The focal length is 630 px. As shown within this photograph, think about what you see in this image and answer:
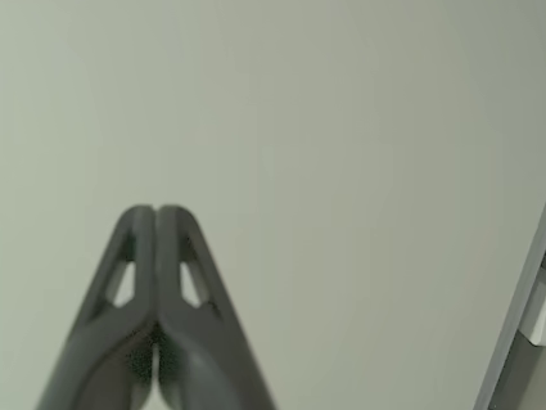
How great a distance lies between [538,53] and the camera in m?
0.743

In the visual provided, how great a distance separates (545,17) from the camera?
2.375ft

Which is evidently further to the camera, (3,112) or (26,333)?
(26,333)

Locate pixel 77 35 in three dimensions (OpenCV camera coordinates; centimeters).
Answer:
(-21.6, -18.8, 67.0)

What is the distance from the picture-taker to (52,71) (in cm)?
68.7

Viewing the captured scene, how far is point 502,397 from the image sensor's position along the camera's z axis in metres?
1.105

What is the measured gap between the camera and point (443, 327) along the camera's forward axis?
3.082 ft

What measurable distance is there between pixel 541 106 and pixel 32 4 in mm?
585

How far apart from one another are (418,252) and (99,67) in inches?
18.63

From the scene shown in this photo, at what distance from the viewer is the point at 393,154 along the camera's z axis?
2.590 feet

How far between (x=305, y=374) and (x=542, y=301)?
344 mm

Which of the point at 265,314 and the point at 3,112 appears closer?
the point at 3,112

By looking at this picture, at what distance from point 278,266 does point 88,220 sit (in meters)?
0.260

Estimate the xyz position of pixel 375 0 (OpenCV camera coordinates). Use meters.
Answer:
(0.106, -0.217, 0.692)

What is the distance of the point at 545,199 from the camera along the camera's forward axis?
0.844 metres

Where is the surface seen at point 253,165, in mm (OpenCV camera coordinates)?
(-26, -48, 777)

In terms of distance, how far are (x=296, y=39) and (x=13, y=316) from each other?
1.792ft

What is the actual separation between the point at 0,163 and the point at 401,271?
541 millimetres

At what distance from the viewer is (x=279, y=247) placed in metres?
0.844

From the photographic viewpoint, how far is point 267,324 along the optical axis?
90.7 cm
